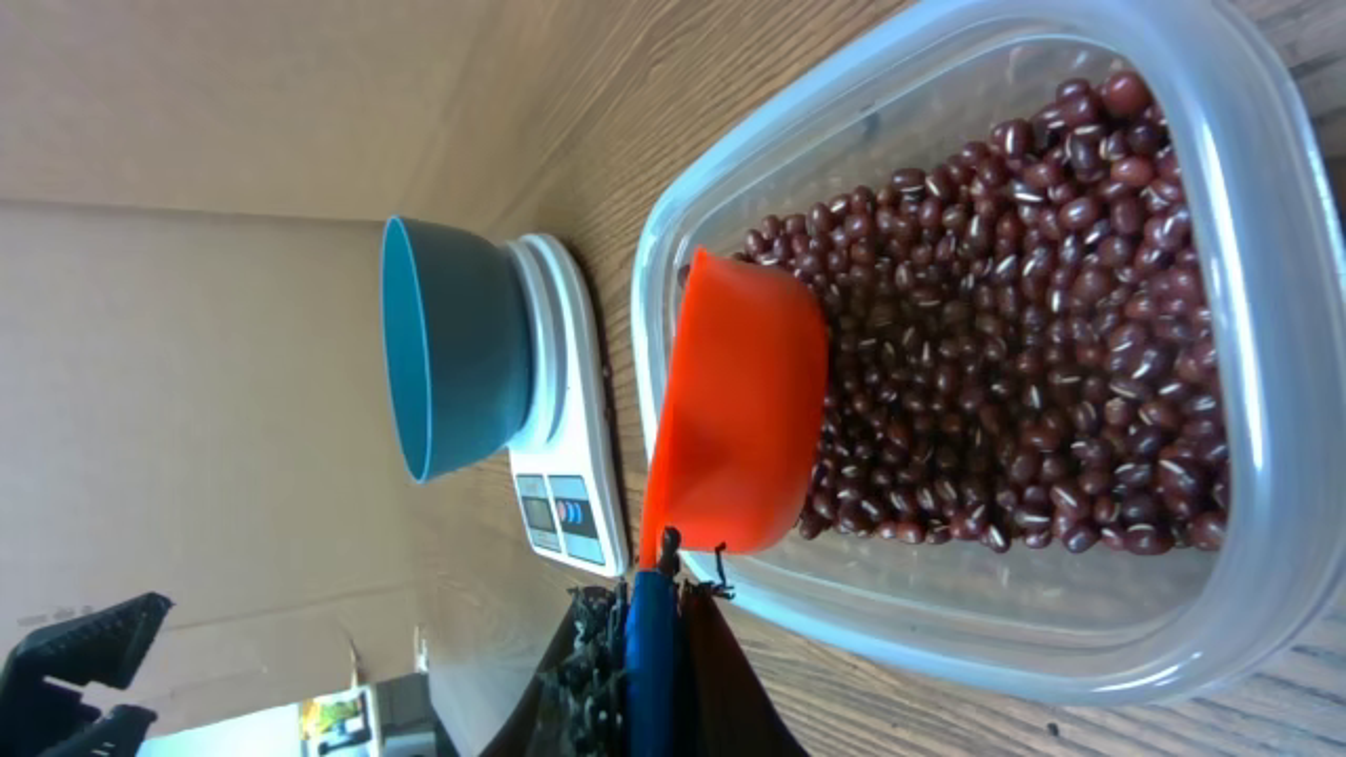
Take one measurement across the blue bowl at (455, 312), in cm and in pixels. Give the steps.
Physical size: about 13.7 cm
Edges: (444, 228), (470, 462)
Size in the image = sqrt((470 - 444)^2 + (462 - 228)^2) = 235 px
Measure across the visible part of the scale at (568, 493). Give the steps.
Physical size: about 21.6 cm
Edges: (531, 234), (578, 567)
Size in the image = sqrt((578 - 531)^2 + (567 - 234)^2) = 336 px
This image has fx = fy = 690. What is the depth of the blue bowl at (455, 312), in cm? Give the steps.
Distance = focal length * physical size / size in the image = 690 * 13.7 / 235 = 40.2 cm
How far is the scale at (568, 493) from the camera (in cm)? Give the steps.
Distance = focal length * physical size / size in the image = 690 * 21.6 / 336 = 44.4 cm
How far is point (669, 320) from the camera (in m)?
0.207
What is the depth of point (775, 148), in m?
0.156
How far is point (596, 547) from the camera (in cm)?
40.8
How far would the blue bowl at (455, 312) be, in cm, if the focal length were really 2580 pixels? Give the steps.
Distance = focal length * physical size / size in the image = 2580 * 13.7 / 235 = 150.4 cm
